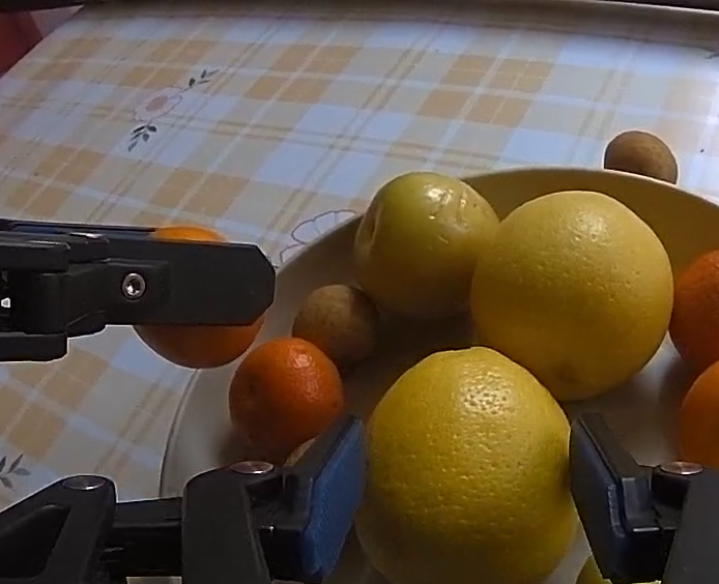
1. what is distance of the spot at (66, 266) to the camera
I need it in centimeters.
I'd say 12.9 cm.
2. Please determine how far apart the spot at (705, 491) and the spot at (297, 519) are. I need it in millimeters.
Around 51 mm, point to point.
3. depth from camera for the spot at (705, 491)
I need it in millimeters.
Roughly 86 mm from the viewpoint.
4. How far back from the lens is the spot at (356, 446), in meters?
0.127 m from the camera.
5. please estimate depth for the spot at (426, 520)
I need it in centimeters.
Roughly 12.3 cm from the viewpoint.
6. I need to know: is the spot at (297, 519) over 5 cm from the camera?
Yes
